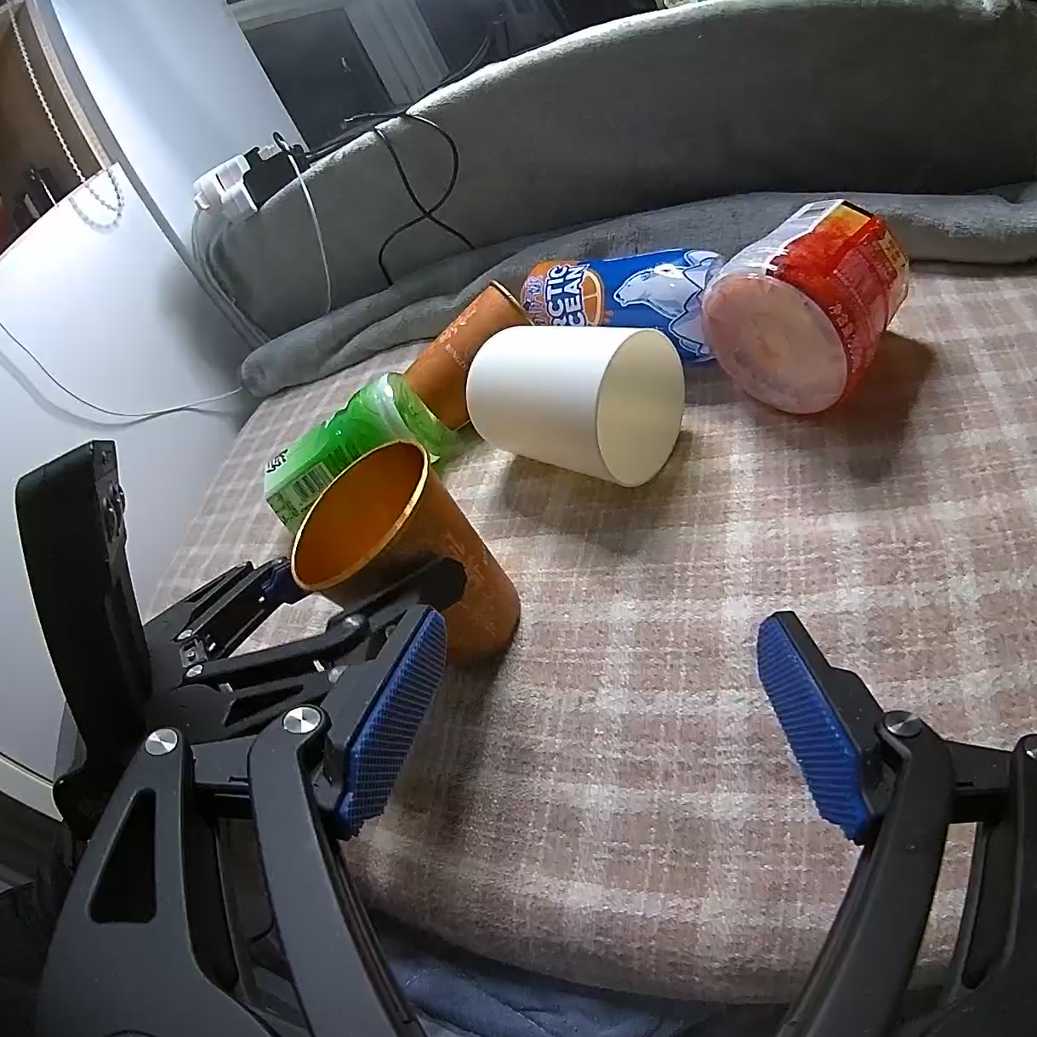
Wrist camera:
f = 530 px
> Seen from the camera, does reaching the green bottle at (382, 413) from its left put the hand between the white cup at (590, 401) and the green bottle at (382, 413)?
no
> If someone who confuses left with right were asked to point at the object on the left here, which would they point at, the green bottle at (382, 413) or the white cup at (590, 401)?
the white cup
